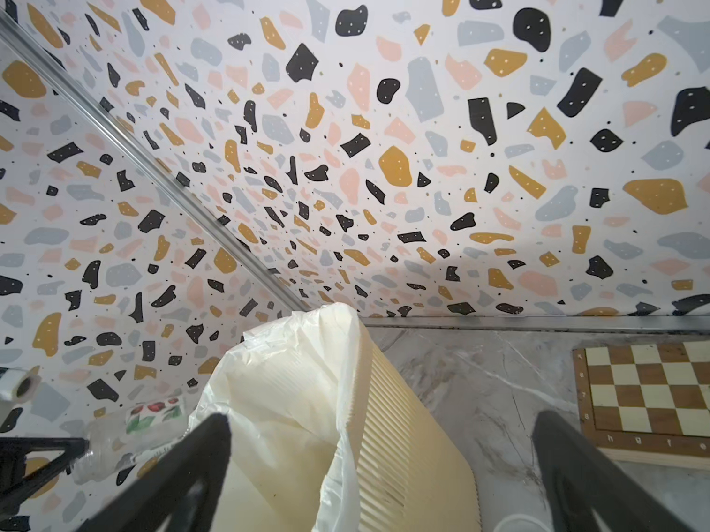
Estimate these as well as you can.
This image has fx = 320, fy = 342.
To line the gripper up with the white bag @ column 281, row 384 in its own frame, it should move 14 cm to the left and 26 cm down.
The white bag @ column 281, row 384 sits 43 cm from the camera.
